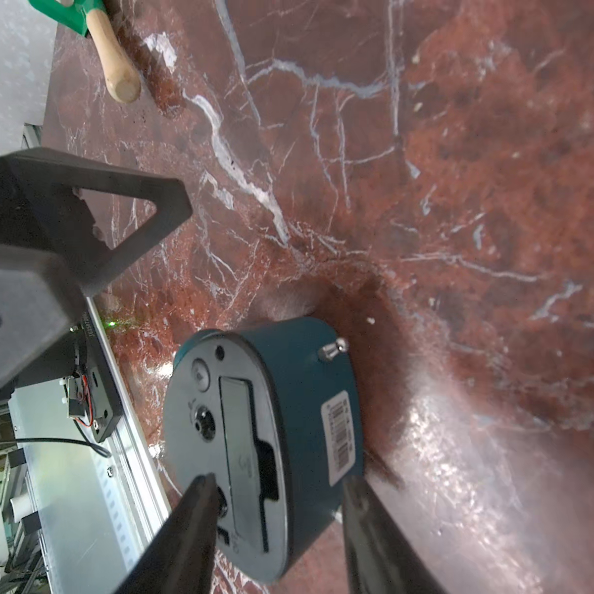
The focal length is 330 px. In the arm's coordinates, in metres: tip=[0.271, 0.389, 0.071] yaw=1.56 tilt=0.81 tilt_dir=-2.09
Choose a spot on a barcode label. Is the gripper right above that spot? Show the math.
Barcode label: pixel (335, 409)
Spot straight below the gripper: (379, 415)
Gap right in the image ~ -0.007 m
Gap up in the image ~ 0.007 m
Image right, in the arm's axes = (cos(yaw), sin(yaw)) = (cos(1.56), sin(1.56)) = (0.011, 1.000)
Image up, in the arm's axes = (-sin(yaw), cos(yaw)) = (-1.000, 0.011)
Move = gap right * image right + gap up * image up = -0.007 * (0.011, 1.000) + 0.007 * (-1.000, 0.011) = (-0.007, -0.007) m
Goal = tip + move = (0.271, 0.389) + (-0.007, -0.007) = (0.264, 0.382) m
Length of the move = sqrt((-0.007)**2 + (-0.007)**2) = 0.010 m
Lined up (within 0.02 m)? 0.010 < 0.02, so yes
